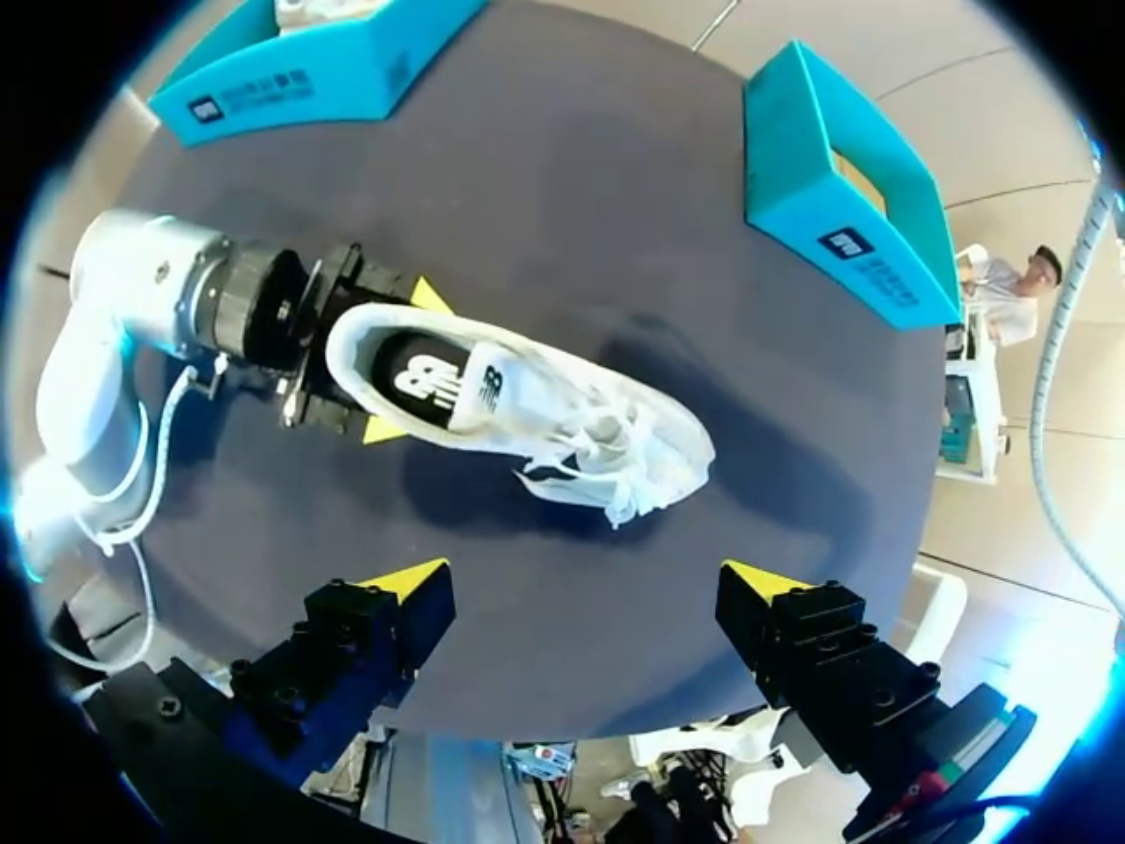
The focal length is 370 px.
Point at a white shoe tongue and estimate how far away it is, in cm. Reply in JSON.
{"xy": [505, 394], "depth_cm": 20.3}
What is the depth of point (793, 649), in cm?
6.2
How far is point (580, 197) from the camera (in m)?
0.295
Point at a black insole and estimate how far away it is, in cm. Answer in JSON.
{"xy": [415, 368], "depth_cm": 23.5}
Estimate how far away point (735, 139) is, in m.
0.337
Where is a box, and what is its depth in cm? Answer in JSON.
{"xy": [837, 185], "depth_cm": 22.2}
